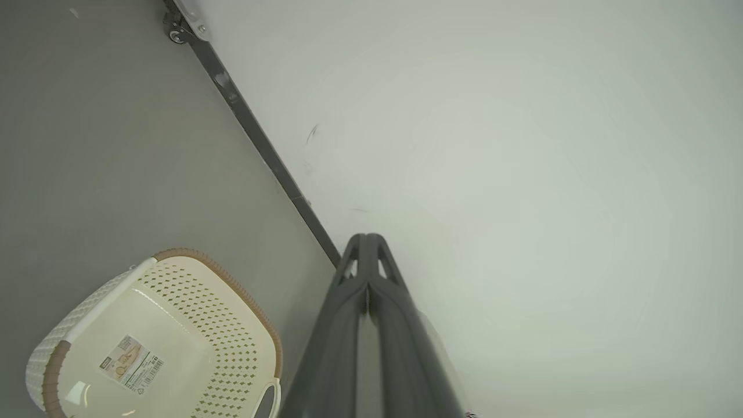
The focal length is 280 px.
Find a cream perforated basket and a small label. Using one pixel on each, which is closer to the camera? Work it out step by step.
Cream perforated basket: pixel (163, 350), depth ~ 47.7 cm
Small label: pixel (132, 364), depth ~ 42.9 cm
Comparison: 42.9 < 47.7
Closer to the camera: small label
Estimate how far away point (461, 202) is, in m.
0.85
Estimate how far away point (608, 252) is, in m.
0.86
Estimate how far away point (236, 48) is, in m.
0.70
